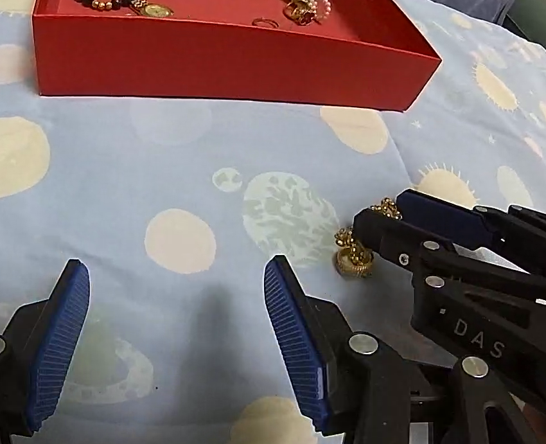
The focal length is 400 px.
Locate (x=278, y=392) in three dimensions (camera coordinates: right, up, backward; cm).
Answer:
(0.5, -6.6, -14.5)

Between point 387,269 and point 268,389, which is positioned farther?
point 387,269

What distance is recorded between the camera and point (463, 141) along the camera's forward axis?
28.4cm

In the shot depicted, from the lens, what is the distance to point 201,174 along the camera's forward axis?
18.1 centimetres

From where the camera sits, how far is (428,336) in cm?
12.0

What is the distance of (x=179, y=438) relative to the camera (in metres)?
0.12

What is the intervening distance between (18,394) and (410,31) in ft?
0.95

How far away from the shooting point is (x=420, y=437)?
156 millimetres

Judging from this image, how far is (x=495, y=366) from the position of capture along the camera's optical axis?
0.10 metres

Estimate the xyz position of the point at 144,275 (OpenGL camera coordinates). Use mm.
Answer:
(-49, -21, -148)

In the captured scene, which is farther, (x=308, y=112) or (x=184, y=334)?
(x=308, y=112)

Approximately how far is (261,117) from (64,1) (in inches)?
6.13

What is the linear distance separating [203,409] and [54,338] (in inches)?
2.78

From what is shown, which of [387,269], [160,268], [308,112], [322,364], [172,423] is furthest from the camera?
[308,112]

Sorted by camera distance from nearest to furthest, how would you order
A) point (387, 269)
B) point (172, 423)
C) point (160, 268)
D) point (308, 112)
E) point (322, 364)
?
point (322, 364), point (172, 423), point (160, 268), point (387, 269), point (308, 112)

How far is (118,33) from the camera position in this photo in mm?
151

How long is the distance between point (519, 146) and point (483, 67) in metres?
0.11

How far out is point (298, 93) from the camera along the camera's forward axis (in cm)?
22.2

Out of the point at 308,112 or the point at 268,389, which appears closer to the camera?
the point at 268,389

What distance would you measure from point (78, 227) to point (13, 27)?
0.487 ft

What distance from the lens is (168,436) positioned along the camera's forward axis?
12.2cm

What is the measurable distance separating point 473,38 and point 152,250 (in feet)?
1.59

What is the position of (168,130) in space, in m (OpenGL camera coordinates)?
(-0.050, 0.045, -0.186)
